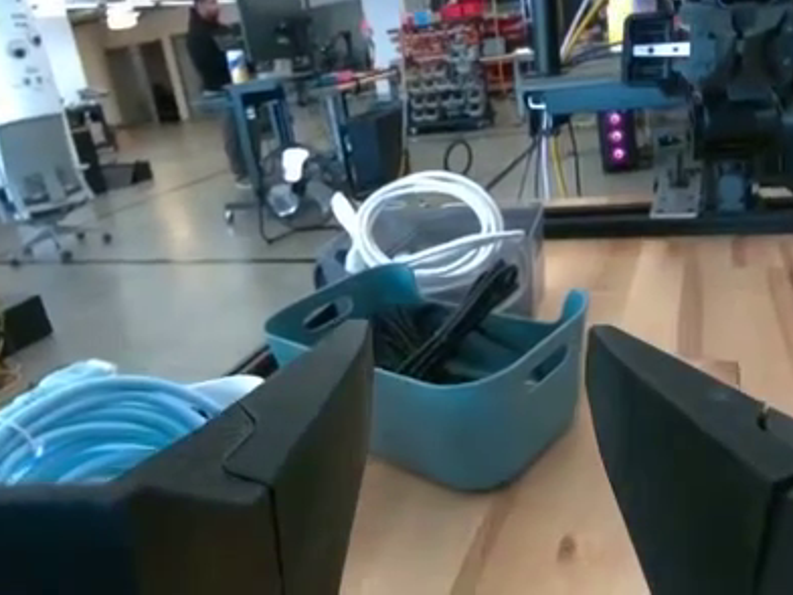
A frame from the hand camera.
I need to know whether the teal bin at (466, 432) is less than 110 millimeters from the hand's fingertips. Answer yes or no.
No

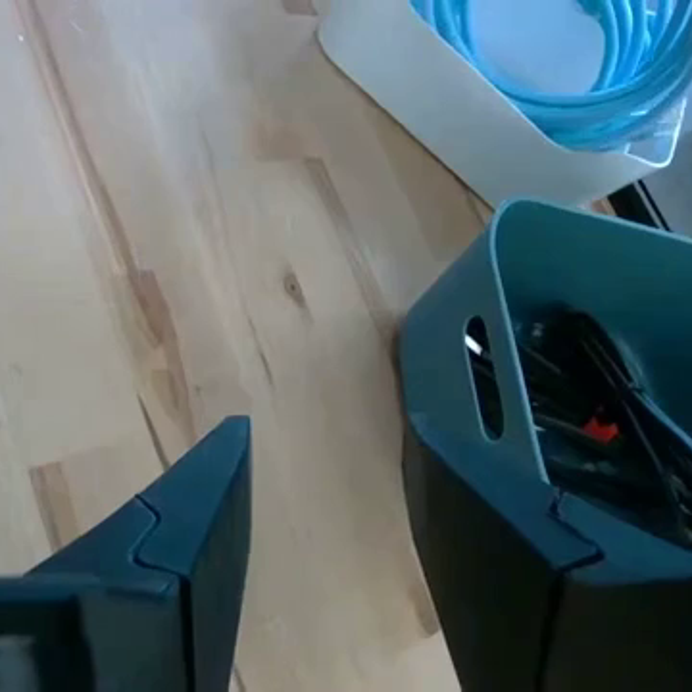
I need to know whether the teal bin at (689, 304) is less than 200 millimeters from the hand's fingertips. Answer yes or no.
No

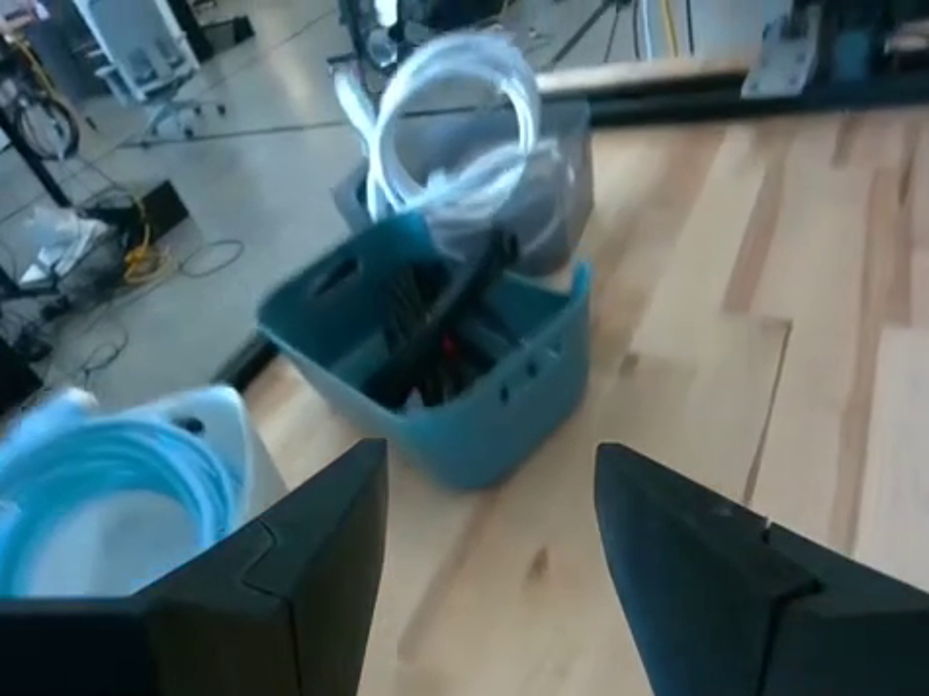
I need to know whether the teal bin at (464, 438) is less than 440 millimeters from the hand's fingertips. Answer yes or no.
Yes

